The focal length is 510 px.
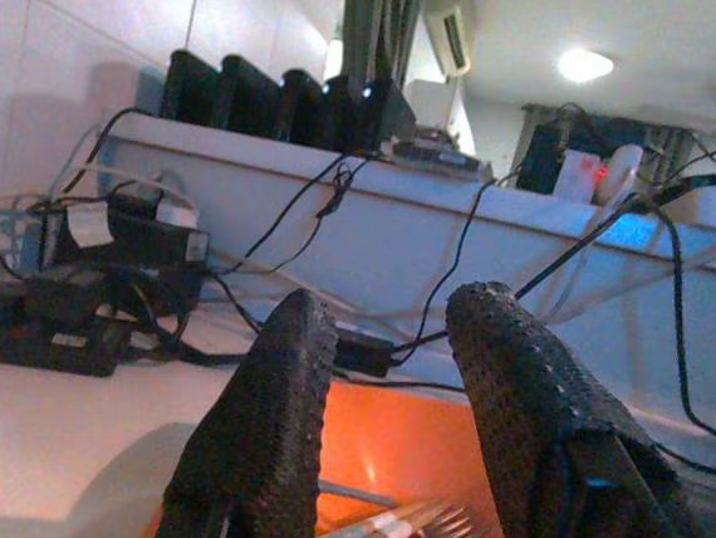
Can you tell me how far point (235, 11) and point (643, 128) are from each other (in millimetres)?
717

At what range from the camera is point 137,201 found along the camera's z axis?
60.9 centimetres

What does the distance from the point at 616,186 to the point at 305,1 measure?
2.870 feet

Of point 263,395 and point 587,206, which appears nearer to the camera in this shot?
point 263,395

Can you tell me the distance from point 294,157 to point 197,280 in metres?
0.193

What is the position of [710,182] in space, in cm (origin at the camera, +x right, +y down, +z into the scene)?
(34.3, -8.4, 49.9)

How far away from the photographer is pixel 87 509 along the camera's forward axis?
0.250 metres

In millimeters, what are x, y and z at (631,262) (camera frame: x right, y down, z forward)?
(281, -7, 524)

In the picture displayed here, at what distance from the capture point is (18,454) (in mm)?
284

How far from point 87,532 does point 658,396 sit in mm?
528

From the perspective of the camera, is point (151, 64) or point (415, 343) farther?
point (151, 64)

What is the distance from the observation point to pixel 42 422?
1.056 feet

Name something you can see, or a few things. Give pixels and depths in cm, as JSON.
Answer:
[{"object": "fork", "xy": [433, 527], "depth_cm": 26.1}]

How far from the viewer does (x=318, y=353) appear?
82 mm

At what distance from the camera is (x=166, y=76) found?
73.9 cm

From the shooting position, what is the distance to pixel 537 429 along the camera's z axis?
0.064 m

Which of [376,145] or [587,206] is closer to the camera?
[587,206]

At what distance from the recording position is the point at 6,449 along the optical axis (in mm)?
285
